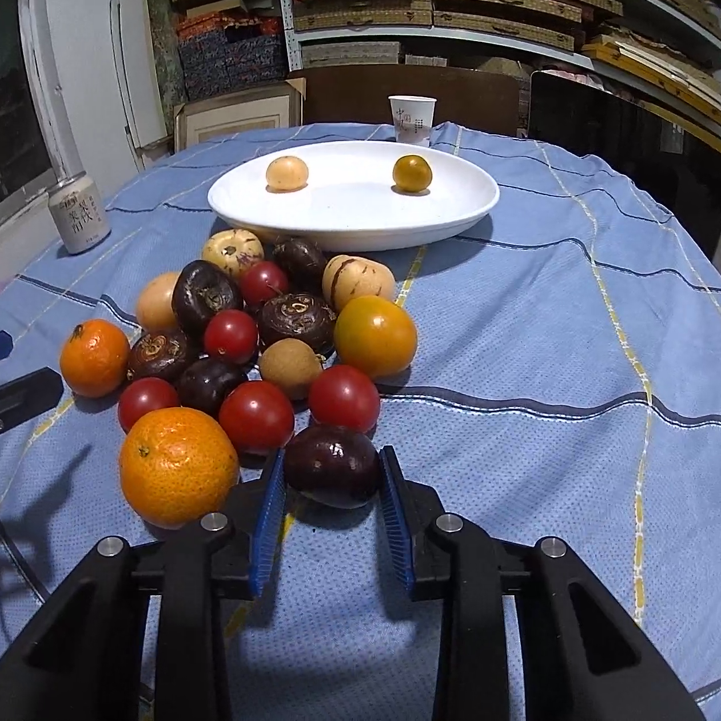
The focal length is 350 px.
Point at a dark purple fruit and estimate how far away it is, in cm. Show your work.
Pixel: (329, 463)
Edges: (319, 501), (347, 428)
Span in the image = sqrt((347 - 319)^2 + (501 - 428)^2) = 78 px
Physical span: about 2.5 cm
Distance from the camera = focal length * physical span / span in the image = 350 * 2.5 / 78 = 11.2 cm
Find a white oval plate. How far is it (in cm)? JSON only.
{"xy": [348, 208], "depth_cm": 28.5}
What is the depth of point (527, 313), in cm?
18.8
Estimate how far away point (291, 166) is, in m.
0.30
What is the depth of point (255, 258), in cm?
20.9
